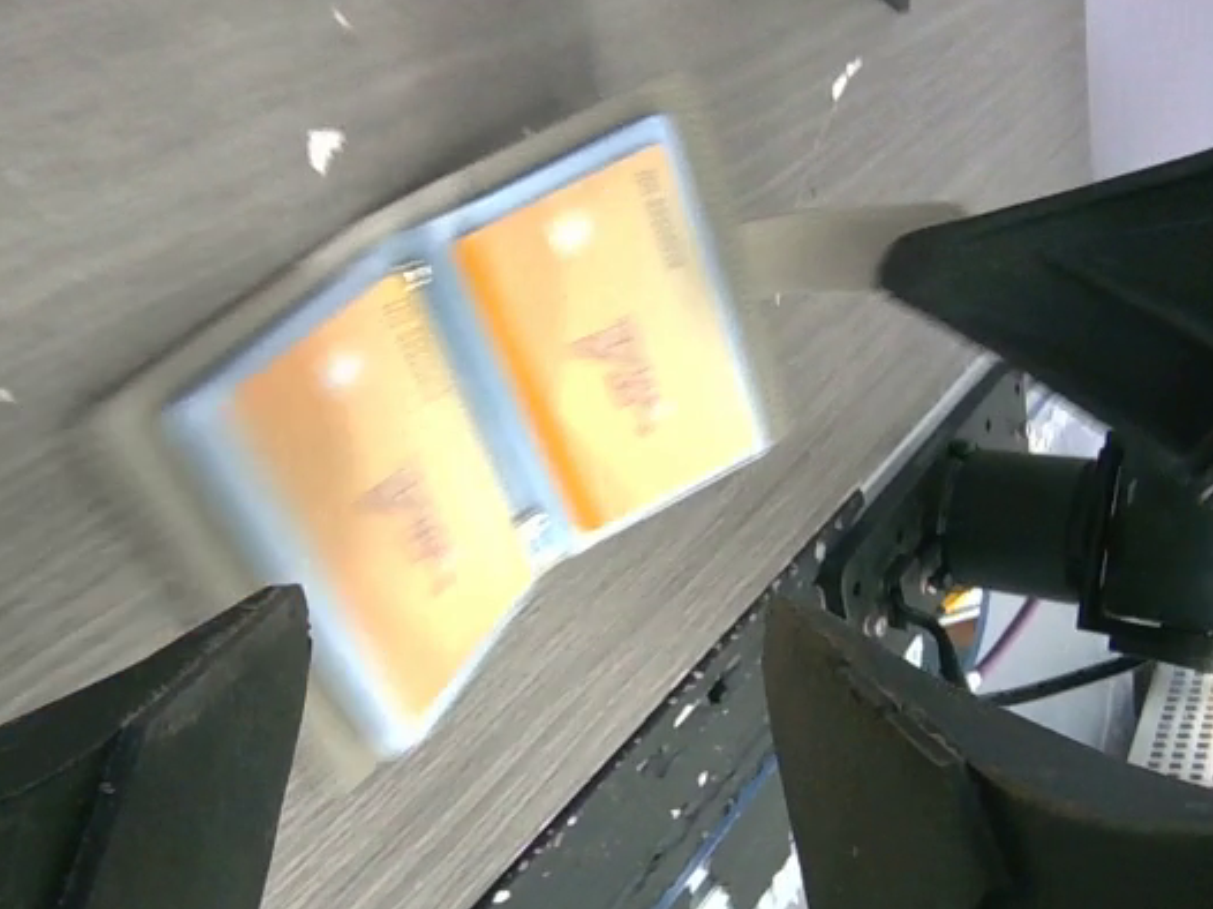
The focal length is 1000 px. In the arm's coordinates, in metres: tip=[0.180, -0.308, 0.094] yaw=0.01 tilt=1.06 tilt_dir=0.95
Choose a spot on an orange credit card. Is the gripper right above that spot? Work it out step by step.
Orange credit card: at (586, 271)
Where the gripper would land: (282, 560)
Offset right in the picture ≈ 0.064 m
Offset up in the picture ≈ 0.060 m
Picture right, in the arm's axes = (cos(yaw), sin(yaw)) = (cos(0.01), sin(0.01)) = (1.000, 0.010)
Picture up, in the arm's axes = (-sin(yaw), cos(yaw)) = (-0.010, 1.000)
Move = offset right × picture right + offset up × picture up = 0.064 × (1.000, 0.010) + 0.060 × (-0.010, 1.000) = (0.063, 0.061) m
Target = tip + move = (0.180, -0.308) + (0.063, 0.061) = (0.243, -0.247) m
Distance to move = √(0.063² + 0.061²) = 0.088 m
Lined up (within 0.02 m)? 0.088 ≥ 0.02, so no
